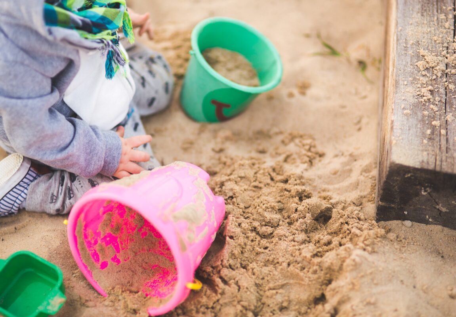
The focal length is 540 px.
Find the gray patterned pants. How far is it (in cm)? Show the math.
Location: (142, 105)
Edges: (46, 211), (168, 63)
Size in pixels = √((168 − 46)² + (211 − 63)²) = 192 px
Physical size ≈ 30.6 cm
Depth = focal length × physical size ÷ size in pixels = 540 × 30.6 ÷ 192 = 86.1 cm
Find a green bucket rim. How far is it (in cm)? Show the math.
Location: (223, 78)
Edges: (193, 28), (278, 83)
Size in pixels = √((278 − 193)² + (83 − 28)²) = 101 px
Physical size ≈ 16.0 cm
Depth = focal length × physical size ÷ size in pixels = 540 × 16.0 ÷ 101 = 85.5 cm
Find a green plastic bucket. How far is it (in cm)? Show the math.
Location: (214, 85)
Edges: (193, 118), (253, 28)
Size in pixels = √((253 − 193)² + (118 − 28)²) = 108 px
Physical size ≈ 18.5 cm
Depth = focal length × physical size ÷ size in pixels = 540 × 18.5 ÷ 108 = 92.5 cm
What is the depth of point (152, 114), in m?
0.958
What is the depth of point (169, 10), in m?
1.113
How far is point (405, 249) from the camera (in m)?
0.711
